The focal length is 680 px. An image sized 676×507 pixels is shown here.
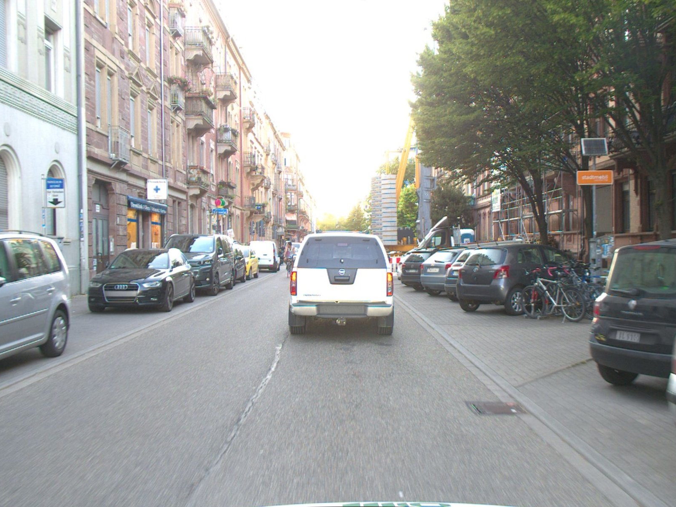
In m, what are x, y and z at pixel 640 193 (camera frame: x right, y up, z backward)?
(11.99, 2.27, -26.66)

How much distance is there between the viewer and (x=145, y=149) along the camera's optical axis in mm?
28404

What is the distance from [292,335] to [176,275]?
5760 mm

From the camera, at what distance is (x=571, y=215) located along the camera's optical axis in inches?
1395

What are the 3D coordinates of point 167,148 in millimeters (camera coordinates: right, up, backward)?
(-7797, 4546, -31398)

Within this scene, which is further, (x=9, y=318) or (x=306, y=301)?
(x=306, y=301)

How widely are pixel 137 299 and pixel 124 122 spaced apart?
38.4 feet

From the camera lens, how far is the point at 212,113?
3842cm

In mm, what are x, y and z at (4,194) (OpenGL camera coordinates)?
(-8137, 1378, -16927)

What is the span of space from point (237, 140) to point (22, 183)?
103ft

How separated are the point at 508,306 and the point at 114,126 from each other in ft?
51.7

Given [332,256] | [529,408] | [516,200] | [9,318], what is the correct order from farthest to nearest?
1. [516,200]
2. [332,256]
3. [9,318]
4. [529,408]

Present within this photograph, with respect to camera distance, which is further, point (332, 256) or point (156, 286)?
point (156, 286)

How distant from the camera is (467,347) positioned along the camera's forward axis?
10505 mm

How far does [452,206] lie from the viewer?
5641cm

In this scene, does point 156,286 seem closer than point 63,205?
Yes

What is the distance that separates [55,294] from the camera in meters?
9.24

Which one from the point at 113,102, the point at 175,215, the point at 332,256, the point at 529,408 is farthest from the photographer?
the point at 175,215

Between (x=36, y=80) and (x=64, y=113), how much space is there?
193 cm

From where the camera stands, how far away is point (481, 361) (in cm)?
932

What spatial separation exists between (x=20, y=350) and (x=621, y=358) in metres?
6.90

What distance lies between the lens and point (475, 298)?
1614 cm

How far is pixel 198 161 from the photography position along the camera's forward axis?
128ft
